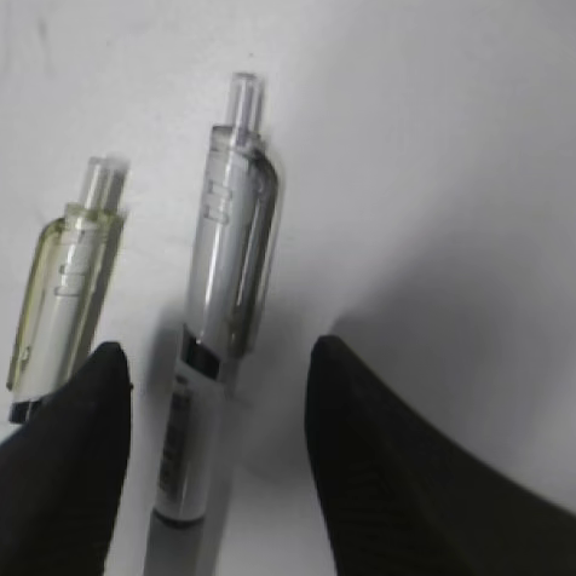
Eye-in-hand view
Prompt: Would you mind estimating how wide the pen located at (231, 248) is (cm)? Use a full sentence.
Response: Width-wise, the pen located at (231, 248) comes in at 1.6 cm.

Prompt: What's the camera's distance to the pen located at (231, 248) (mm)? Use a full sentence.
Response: In camera coordinates, the pen located at (231, 248) has a depth of 116 mm.

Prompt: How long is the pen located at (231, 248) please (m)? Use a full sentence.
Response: The longest side of the pen located at (231, 248) is approximately 0.092 m.

